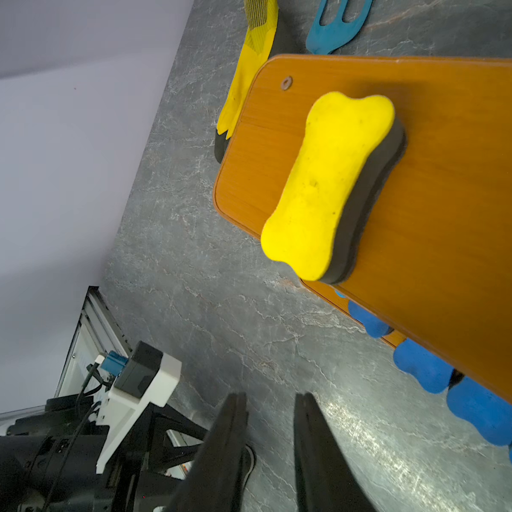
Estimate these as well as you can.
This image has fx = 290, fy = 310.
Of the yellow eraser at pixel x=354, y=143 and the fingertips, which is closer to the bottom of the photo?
the fingertips
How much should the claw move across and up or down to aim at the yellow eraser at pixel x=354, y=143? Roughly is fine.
right by 1 in / up by 3 in
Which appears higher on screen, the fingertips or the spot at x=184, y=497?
the fingertips
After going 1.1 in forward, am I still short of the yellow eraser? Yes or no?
yes
